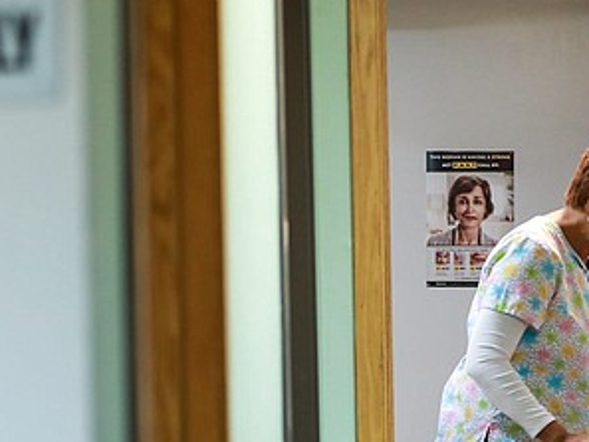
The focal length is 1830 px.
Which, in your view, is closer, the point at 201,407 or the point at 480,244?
the point at 201,407

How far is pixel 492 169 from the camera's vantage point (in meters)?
6.37

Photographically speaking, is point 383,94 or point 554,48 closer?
point 383,94

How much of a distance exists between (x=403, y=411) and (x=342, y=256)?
2776mm

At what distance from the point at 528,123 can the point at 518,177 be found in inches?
7.5

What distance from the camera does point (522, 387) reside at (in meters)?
4.02

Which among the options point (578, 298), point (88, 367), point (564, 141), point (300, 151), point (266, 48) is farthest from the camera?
point (564, 141)

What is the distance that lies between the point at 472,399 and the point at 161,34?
91.6 inches

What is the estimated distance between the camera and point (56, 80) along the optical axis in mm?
1749

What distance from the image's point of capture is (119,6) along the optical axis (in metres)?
1.92

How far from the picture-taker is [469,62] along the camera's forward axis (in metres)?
6.42

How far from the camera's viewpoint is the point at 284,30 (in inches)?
136

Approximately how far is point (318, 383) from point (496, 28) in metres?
3.03

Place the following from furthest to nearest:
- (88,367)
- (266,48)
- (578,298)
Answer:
(578,298) → (266,48) → (88,367)

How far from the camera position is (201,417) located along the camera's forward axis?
1.98 meters

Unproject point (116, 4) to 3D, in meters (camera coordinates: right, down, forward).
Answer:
(-0.18, -0.22, 1.91)

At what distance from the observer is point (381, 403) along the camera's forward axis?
372cm

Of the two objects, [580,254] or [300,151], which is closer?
[300,151]

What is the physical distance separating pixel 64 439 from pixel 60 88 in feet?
1.09

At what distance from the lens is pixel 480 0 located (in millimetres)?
6417

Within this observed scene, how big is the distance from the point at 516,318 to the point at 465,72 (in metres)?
2.48

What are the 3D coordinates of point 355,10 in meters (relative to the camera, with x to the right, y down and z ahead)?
(0.12, -0.42, 3.72)

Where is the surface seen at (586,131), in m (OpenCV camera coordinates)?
(1.01, -0.31, 6.36)
